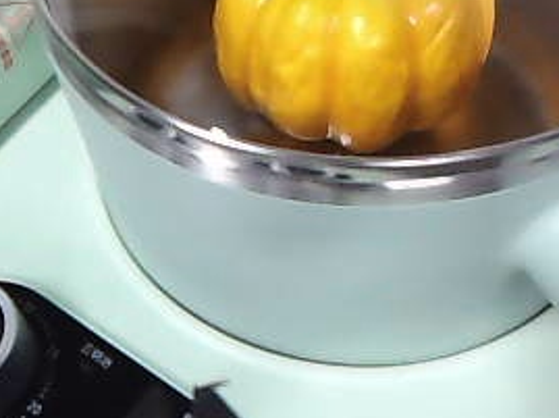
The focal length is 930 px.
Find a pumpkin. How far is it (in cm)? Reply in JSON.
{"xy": [352, 11], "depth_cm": 24.4}
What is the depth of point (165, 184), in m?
0.201
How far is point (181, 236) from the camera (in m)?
0.219
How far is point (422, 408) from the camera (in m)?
0.235
